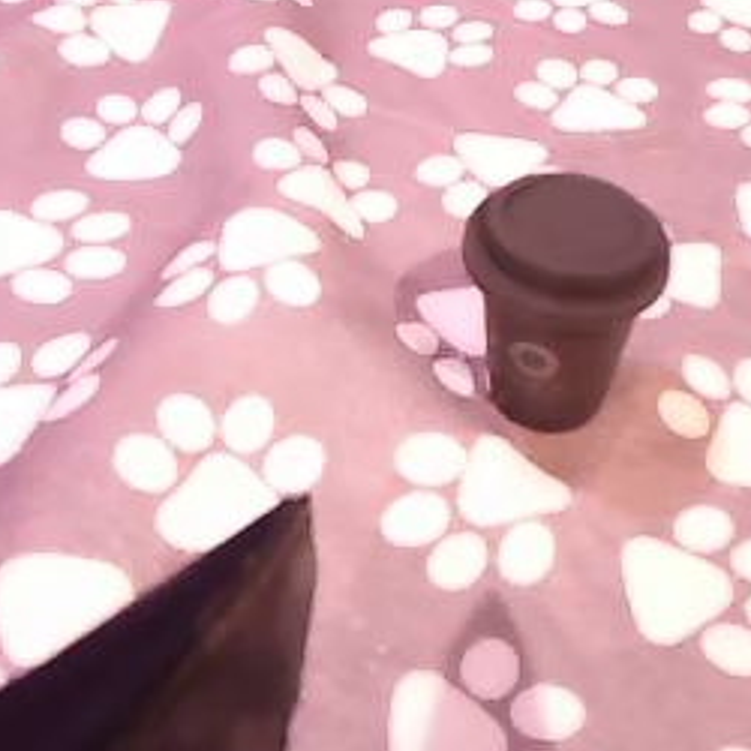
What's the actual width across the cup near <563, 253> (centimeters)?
Close to 3.1 centimeters.
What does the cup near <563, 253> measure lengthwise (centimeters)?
I'd put the cup near <563, 253> at 4.5 centimeters.
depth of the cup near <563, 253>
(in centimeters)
The cup near <563, 253> sits about 22.2 centimeters away.
